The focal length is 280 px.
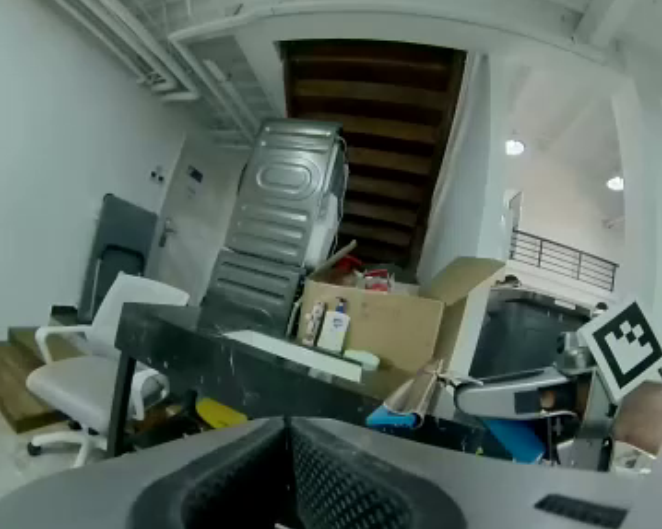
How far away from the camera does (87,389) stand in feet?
2.614

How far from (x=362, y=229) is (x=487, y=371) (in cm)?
221.7

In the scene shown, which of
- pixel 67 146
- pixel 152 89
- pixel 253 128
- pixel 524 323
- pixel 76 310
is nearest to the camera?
pixel 524 323

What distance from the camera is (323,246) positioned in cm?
156.5

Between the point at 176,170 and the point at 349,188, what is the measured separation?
1983 millimetres

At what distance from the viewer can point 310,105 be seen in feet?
7.422

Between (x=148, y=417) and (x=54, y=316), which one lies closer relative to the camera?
(x=148, y=417)

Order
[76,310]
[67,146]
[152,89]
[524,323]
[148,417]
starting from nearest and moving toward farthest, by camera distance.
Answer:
[148,417] < [524,323] < [67,146] < [76,310] < [152,89]

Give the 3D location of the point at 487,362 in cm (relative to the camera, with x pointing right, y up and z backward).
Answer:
(88.4, -52.5, -143.1)

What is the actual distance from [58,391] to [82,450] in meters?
0.375

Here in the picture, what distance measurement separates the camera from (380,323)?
107.2 centimetres

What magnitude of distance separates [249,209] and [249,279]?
405 mm

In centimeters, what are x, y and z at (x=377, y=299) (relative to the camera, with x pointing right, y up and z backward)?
(18.0, -13.5, -108.1)

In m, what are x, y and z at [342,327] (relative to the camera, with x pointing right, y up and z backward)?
(0.045, -0.240, -1.057)

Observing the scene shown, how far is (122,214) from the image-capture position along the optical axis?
2039 millimetres

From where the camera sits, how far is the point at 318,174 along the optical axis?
1520 millimetres

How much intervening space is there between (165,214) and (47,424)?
246.1 centimetres

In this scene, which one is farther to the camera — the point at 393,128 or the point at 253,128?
the point at 253,128

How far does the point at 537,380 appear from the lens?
22.0 centimetres

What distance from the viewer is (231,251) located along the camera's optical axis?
151.3 cm

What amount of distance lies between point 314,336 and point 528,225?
434.9cm

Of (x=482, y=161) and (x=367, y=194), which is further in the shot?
(x=367, y=194)

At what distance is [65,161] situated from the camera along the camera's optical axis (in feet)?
5.030
